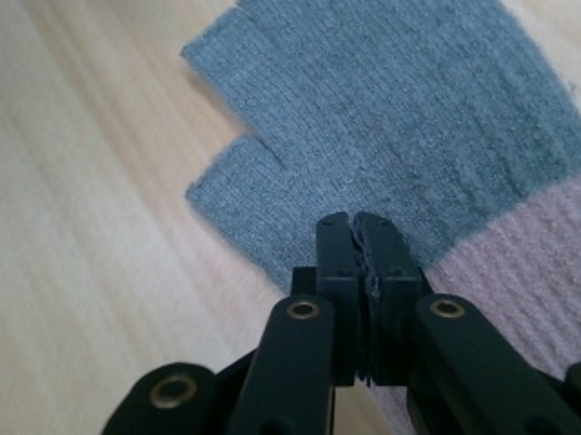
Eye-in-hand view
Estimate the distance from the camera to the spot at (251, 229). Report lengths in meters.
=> Approximately 0.122 metres
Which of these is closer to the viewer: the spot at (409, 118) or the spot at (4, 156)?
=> The spot at (409, 118)
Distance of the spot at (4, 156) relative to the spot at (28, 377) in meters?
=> Approximately 0.076 metres
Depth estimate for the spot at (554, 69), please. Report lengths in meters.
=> Approximately 0.111 metres
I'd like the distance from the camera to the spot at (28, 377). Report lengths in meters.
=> Approximately 0.130 metres
